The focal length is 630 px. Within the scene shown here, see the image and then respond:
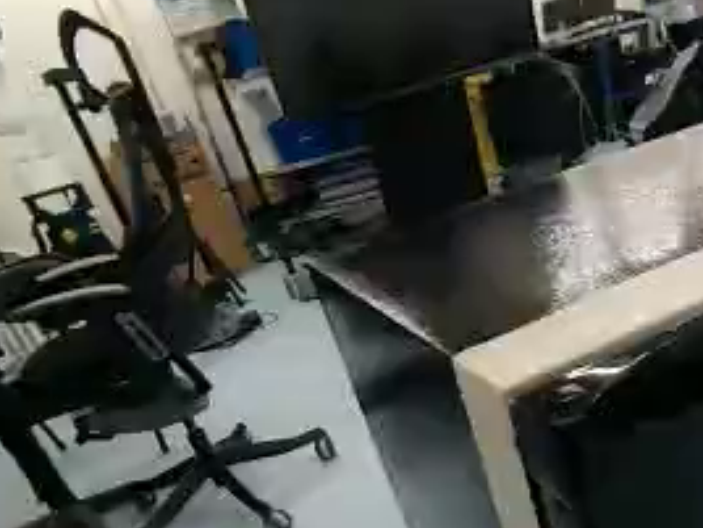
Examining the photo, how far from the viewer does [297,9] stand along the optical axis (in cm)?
345.3

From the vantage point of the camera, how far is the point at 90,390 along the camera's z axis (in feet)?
4.87

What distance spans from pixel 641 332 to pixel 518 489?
0.08 meters

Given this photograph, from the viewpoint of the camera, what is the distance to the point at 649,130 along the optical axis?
4.95 meters

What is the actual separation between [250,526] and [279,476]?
236 millimetres

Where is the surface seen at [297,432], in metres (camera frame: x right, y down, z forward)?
(-0.179, 0.549, 2.085)

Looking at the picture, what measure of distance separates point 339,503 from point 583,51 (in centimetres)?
597.5

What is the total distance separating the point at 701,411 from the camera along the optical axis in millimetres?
197

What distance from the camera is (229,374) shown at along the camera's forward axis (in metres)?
2.93

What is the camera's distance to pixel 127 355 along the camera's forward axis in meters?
1.43

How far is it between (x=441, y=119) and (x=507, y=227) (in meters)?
3.58

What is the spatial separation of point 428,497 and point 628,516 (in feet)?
0.74

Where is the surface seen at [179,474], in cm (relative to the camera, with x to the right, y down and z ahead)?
(-49.4, 60.8, 187.4)

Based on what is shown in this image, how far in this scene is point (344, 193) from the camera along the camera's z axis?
5113 mm

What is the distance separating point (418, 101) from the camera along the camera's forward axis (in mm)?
3910

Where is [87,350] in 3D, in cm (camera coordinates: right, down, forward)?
(-55.6, 20.0, 150.2)

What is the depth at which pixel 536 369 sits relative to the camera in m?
0.22
